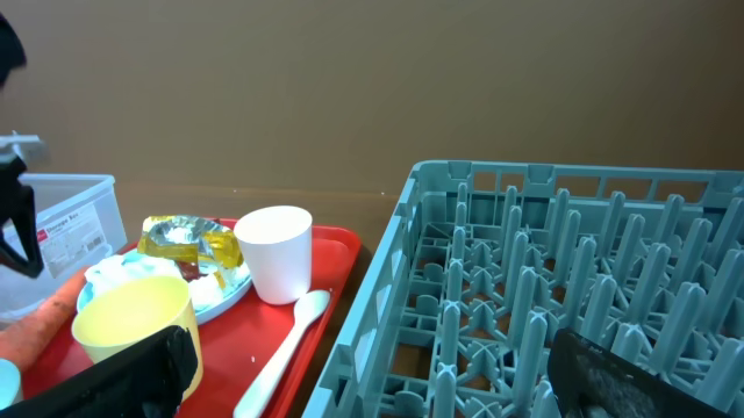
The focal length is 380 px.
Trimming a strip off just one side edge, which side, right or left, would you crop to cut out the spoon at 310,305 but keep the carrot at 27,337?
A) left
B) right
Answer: B) right
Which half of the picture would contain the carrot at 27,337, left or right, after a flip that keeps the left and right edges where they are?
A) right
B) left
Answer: B) left
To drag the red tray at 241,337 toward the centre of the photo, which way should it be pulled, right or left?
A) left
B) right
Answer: B) right
